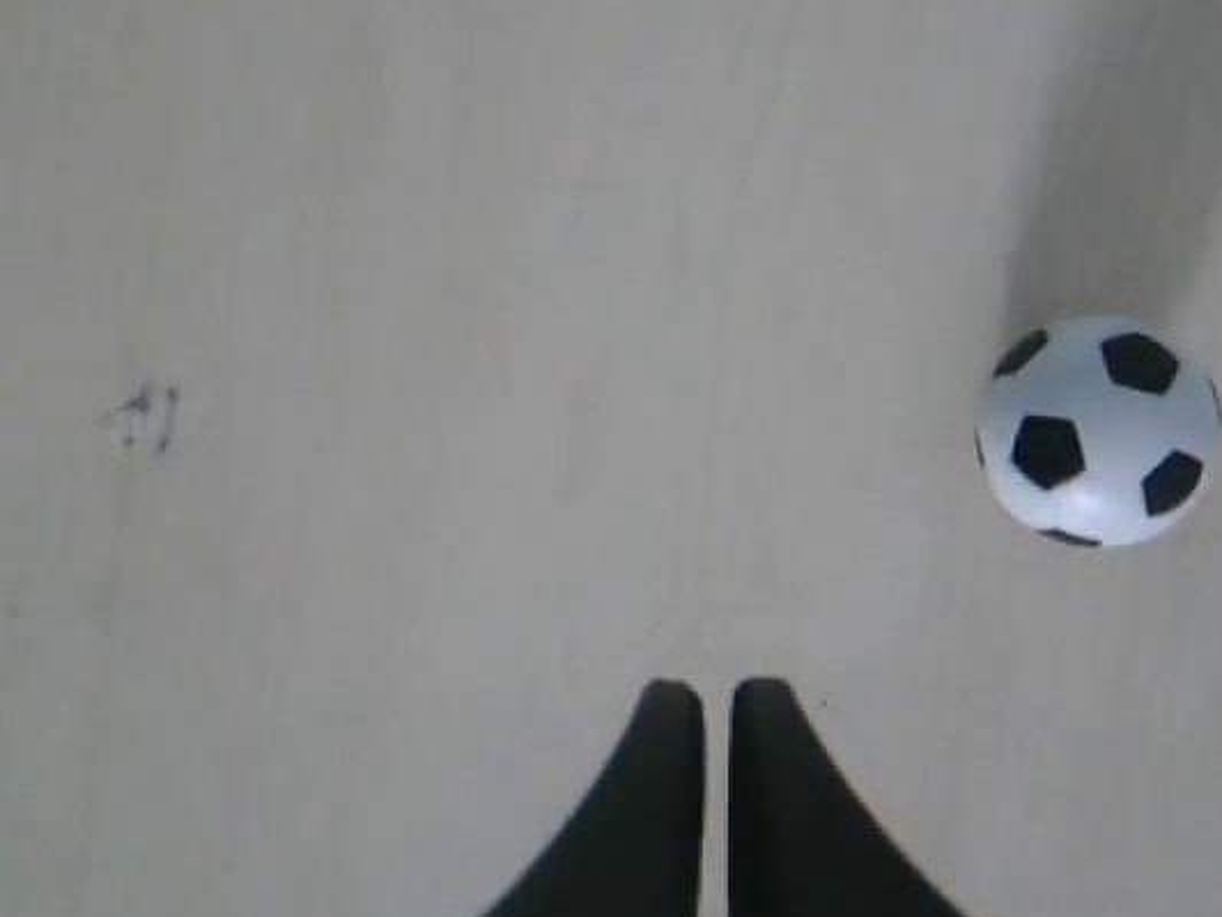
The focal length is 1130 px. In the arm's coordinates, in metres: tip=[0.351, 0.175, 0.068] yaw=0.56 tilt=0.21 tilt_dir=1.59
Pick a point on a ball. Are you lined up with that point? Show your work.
Ball: pixel (1099, 426)
Where the gripper would land: (674, 575)
Gap right in the picture ≈ 0.056 m
Gap up in the picture ≈ 0.031 m
Picture right, in the arm's axes = (cos(yaw), sin(yaw)) = (cos(0.56), sin(0.56)) = (0.847, 0.531)
Picture up, in the arm's axes = (-sin(yaw), cos(yaw)) = (-0.531, 0.847)
Move = gap right × picture right + gap up × picture up = 0.056 × (0.847, 0.531) + 0.031 × (-0.531, 0.847) = (0.031, 0.056) m
Target = tip + move = (0.351, 0.175) + (0.031, 0.056) = (0.382, 0.231) m
Length of the move = √(0.031² + 0.056²) = 0.064 m
Lined up (within 0.02 m)? 0.064 ≥ 0.02, so no
